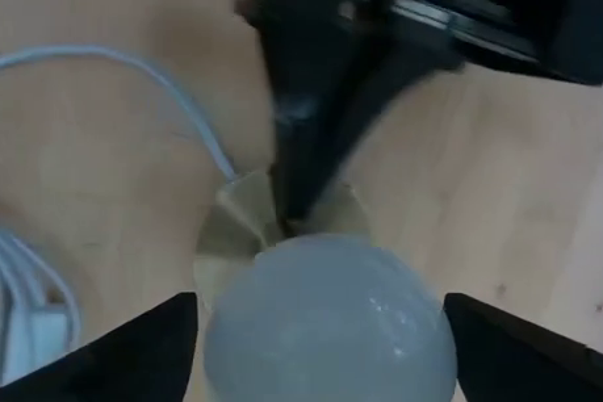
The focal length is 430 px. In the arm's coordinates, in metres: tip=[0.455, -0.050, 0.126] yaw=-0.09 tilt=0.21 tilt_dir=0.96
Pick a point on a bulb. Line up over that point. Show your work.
Bulb: at (323, 356)
Spot straight below the gripper: (321, 306)
Offset right in the picture ≈ -0.001 m
Offset up in the picture ≈ -0.007 m
Picture right, in the arm's axes = (cos(yaw), sin(yaw)) = (cos(-0.09), sin(-0.09)) = (0.996, -0.090)
Picture up, in the arm's axes = (-sin(yaw), cos(yaw)) = (0.090, 0.996)
Move = offset right * picture right + offset up * picture up = -0.001 * (0.996, -0.090) + (-0.007) * (0.090, 0.996) = (-0.002, -0.007) m
Target = tip + move = (0.455, -0.050) + (-0.002, -0.007) = (0.453, -0.057) m
Length of the move = sqrt((-0.002)^2 + (-0.007)^2) = 0.007 m
Lined up to begin with (within 0.02 m)? 0.007 < 0.02, so yes
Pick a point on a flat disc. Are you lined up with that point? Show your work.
Flat disc: at (230, 225)
Spot straight below the gripper: (321, 306)
Offset right in the picture ≈ -0.023 m
Offset up in the picture ≈ 0.003 m
Picture right, in the arm's axes = (cos(yaw), sin(yaw)) = (cos(-0.09), sin(-0.09)) = (0.996, -0.090)
Picture up, in the arm's axes = (-sin(yaw), cos(yaw)) = (0.090, 0.996)
Move = offset right * picture right + offset up * picture up = -0.023 * (0.996, -0.090) + 0.003 * (0.090, 0.996) = (-0.023, 0.005) m
Target = tip + move = (0.455, -0.050) + (-0.023, 0.005) = (0.432, -0.045) m
Length of the move = sqrt((-0.023)^2 + 0.005^2) = 0.024 m
Lined up (within 0.02 m)? 0.024 >= 0.02, so no
